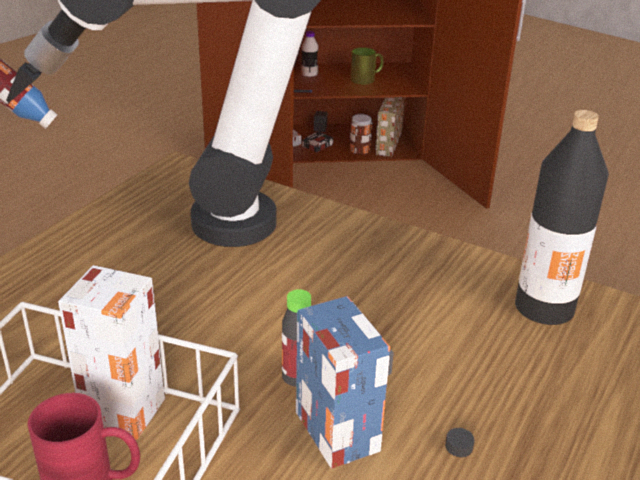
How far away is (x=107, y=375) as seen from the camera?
0.944 meters

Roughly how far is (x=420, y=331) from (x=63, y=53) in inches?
26.78

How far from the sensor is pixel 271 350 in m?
1.132

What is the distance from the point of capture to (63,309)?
908 mm

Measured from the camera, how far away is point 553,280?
3.779 ft

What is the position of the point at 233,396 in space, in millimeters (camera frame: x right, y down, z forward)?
(-111, 200, 1056)

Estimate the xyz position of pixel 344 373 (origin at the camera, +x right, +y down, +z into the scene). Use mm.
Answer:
(26, 143, 884)

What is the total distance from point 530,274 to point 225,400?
18.26 inches

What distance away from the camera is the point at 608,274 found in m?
2.391

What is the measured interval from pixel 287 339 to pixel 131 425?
0.214m

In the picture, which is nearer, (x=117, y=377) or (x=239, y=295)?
(x=117, y=377)

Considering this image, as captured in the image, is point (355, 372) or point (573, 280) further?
point (573, 280)

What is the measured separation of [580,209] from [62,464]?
708 mm

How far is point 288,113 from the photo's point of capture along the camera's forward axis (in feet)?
8.284

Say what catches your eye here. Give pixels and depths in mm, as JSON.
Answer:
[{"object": "cap", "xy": [459, 442], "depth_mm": 978}]

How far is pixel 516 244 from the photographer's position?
8.243 ft

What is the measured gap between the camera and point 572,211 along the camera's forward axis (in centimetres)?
108.9

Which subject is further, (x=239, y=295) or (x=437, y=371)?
(x=239, y=295)
